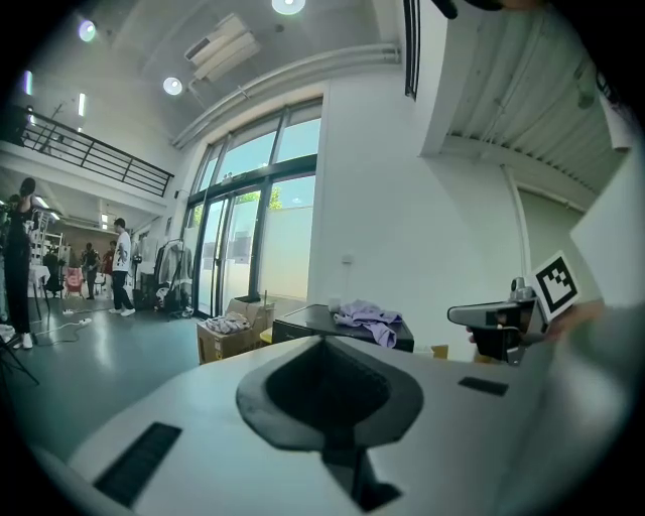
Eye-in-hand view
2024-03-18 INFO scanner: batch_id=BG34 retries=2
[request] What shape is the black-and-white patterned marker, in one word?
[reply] Square
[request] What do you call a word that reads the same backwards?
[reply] A palindrome
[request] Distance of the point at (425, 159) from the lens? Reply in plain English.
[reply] Depth: 1.24 meters.
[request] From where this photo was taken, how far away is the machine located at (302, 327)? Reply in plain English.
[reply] I'd say 0.59 meters.
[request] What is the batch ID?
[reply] The batch ID is BG34.
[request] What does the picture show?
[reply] A fisheye view of a bright, high-ceilinged room with tall windows, a white surface up close, a purple cloth on a black box, and people near clothing racks on the left.
